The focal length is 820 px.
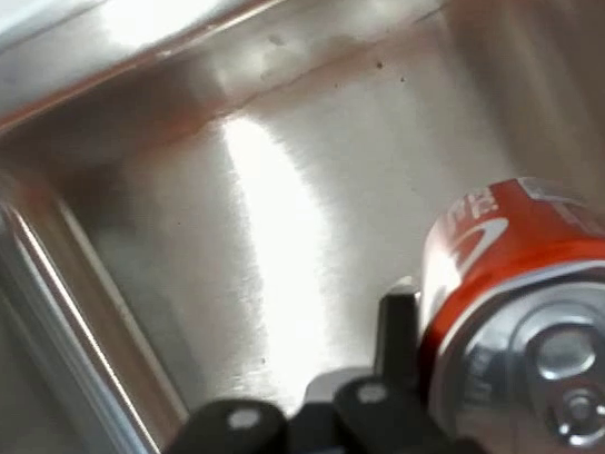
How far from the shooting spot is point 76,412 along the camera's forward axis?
460 millimetres

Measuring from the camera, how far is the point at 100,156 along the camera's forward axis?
43.9 cm

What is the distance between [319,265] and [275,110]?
84mm

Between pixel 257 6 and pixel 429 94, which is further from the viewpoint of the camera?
pixel 429 94

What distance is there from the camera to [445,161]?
0.396m

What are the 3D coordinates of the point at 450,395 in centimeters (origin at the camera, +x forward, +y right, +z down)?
(14.1, 2.6, 3.0)

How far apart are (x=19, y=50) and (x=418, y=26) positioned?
169 millimetres

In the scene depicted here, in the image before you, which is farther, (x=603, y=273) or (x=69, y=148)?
(x=69, y=148)

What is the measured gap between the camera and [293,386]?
46.0cm

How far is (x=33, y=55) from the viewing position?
320 millimetres

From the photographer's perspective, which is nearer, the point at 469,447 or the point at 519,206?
the point at 469,447

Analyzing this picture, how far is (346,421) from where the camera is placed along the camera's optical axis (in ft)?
0.384

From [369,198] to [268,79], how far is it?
0.076m

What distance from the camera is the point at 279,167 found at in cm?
42.1

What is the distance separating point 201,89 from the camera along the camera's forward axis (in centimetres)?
41.3

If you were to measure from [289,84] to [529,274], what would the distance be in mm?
283

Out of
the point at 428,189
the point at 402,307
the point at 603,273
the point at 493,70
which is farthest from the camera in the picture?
the point at 428,189

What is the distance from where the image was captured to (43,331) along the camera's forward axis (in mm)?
455

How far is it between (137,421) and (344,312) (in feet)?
0.443

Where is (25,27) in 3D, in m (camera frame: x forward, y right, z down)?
(0.318, -0.100, -0.073)

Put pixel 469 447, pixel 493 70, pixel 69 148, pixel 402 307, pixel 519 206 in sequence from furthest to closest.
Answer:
1. pixel 69 148
2. pixel 493 70
3. pixel 519 206
4. pixel 402 307
5. pixel 469 447

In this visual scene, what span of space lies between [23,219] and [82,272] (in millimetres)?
40

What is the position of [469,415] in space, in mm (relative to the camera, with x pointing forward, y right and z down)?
(141, 30, 33)
